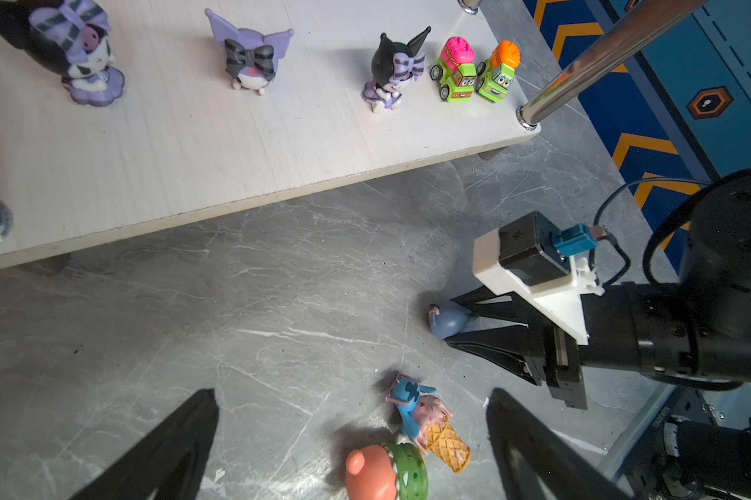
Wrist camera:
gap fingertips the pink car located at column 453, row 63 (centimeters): 29.4
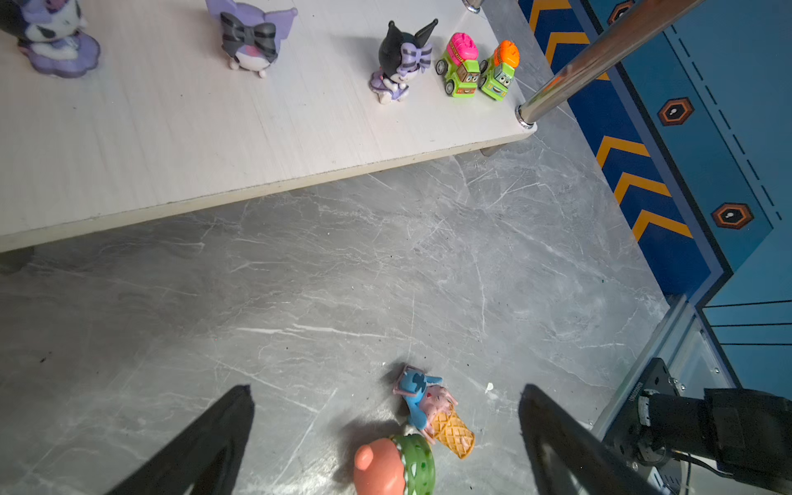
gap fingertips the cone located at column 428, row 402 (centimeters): 15.9
